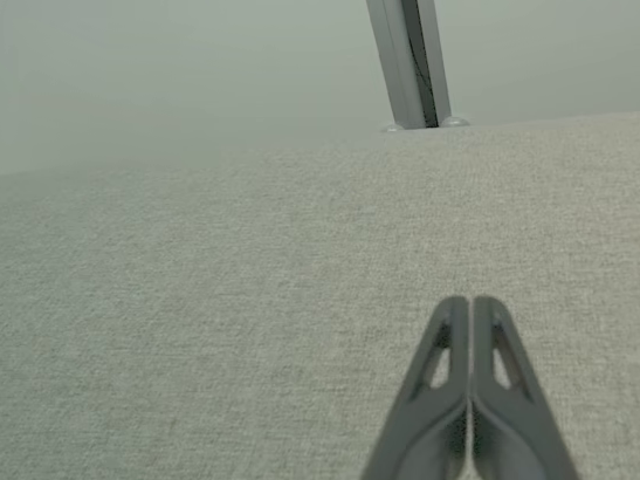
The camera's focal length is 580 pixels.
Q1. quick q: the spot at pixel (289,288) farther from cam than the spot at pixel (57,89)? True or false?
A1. false

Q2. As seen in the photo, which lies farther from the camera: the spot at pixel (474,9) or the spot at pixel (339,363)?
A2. spot at pixel (474,9)

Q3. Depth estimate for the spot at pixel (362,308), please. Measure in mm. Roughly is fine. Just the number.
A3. 240

